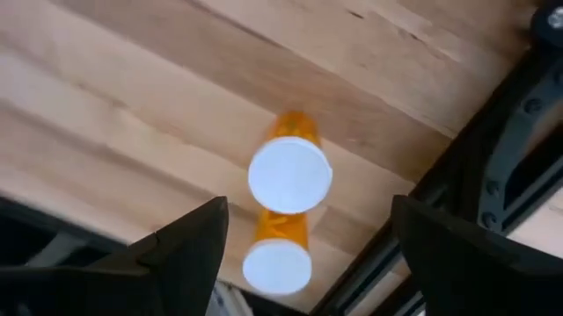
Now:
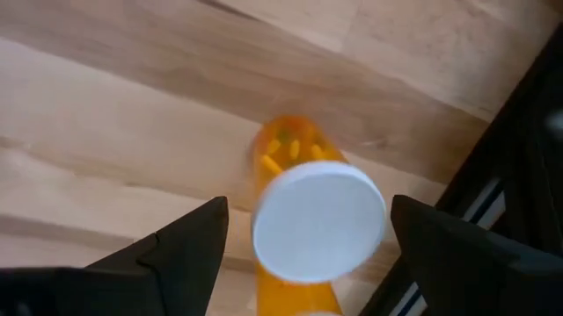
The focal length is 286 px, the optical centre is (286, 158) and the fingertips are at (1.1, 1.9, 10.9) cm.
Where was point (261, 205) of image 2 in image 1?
[253, 158]
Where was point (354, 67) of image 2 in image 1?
[345, 84]
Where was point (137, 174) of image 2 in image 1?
[194, 136]
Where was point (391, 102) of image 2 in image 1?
[373, 113]
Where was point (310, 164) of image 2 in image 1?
[288, 136]
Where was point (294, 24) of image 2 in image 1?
[306, 52]
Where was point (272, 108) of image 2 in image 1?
[285, 105]
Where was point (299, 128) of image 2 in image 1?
[300, 121]
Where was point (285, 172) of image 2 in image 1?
[273, 139]
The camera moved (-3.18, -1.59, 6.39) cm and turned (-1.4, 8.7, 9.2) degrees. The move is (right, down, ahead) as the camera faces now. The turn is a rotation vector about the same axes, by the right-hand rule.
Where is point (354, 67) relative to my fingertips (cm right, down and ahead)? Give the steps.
Same point in image 1: (345, 84)
Lens distortion: small
Without the rotation = (345, 84) rotated by (1.4, -8.7, -9.2) degrees = (288, 73)
Disparity in x = 288 - 354 = -66 px
Pixels from centre = 288 - 286 = 2 px
Depth = (focal length * move right - pixels from centre * move ahead) / disparity = (286 * (-3.18) - 2 * 6.39) / (-66) = (-909.48 - 12.78) / (-66) = -922.26 / (-66) = 14.0 cm
Right of the camera = (x - centre x) * depth / focal length = (354 - 286) * 14.0 / 286 = 3.3 cm
Down from the camera = (y - centre y) * depth / focal length = (67 - 158) * 14.0 / 286 = -4.5 cm
From the fingertips = (right, down, depth) - fingertips = (3.3, -4.5, 14.0) - (1.1, 1.9, 10.9) = (2.2, -6.4, 3.1) cm
Would closing now pinch that exact spot? no
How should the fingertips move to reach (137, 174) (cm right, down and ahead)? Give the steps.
Same point in image 1: (194, 136)
Lens distortion: small
Without the rotation = (194, 136) rotated by (1.4, -8.7, -9.2) degrees = (140, 147)
Disparity in y = 147 - 174 = -27 px
Pixels from centre = 147 - 158 = -11 px
Depth = (focal length * move down - pixels from centre * move ahead) / disparity = (286 * (-1.59) - (-11) * 6.39) / (-27) = (-454.74 - (-70.29)) / (-27) = -384.45 / (-27) = 14.2 cm
Right of the camera = (x - centre x) * depth / focal length = (137 - 286) * 14.2 / 286 = -7.4 cm
Down from the camera = (y - centre y) * depth / focal length = (174 - 158) * 14.2 / 286 = 0.8 cm
From the fingertips = (right, down, depth) - fingertips = (-7.4, 0.8, 14.2) - (1.1, 1.9, 10.9) = (-8.5, -1.1, 3.3) cm
Would closing now pinch that exact spot? no
